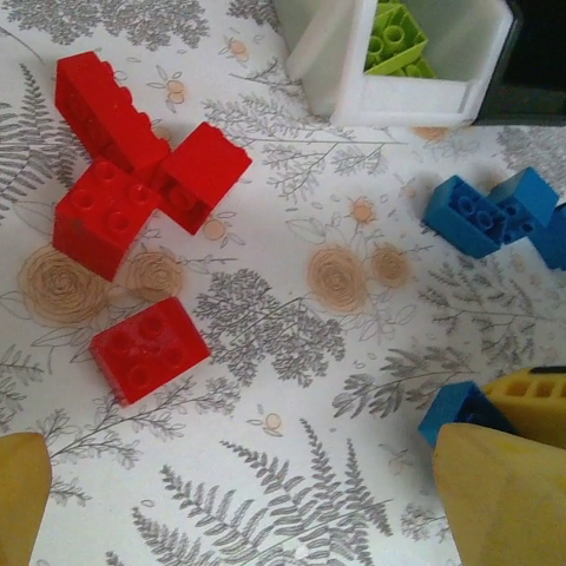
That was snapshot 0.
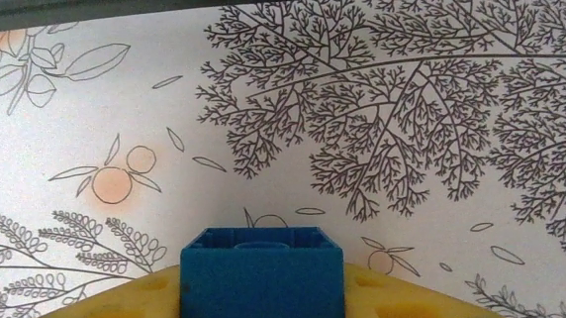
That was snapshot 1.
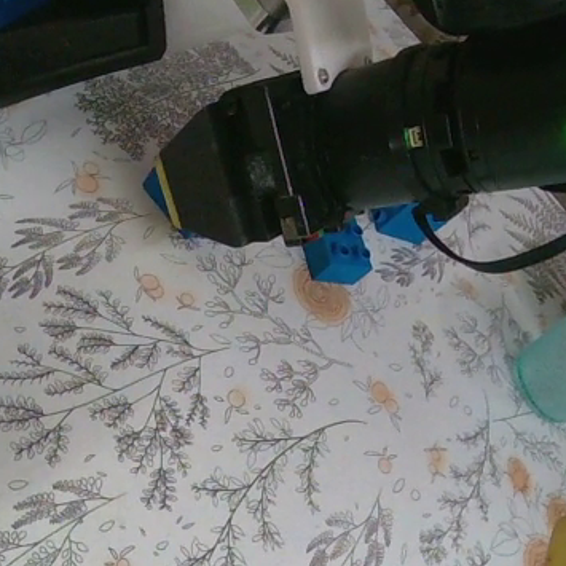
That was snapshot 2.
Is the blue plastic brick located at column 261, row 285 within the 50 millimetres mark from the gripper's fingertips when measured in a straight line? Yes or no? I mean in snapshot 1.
yes
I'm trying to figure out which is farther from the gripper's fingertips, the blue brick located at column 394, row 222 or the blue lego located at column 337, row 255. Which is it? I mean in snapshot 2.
the blue brick
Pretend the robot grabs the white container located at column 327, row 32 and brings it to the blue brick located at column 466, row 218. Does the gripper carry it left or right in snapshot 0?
right
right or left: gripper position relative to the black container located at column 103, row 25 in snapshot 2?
right
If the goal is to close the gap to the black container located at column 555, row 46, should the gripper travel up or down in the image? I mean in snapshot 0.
up
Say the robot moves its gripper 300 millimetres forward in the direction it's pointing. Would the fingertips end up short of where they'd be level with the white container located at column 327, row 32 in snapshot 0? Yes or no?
no
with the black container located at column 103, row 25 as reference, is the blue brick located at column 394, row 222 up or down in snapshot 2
down
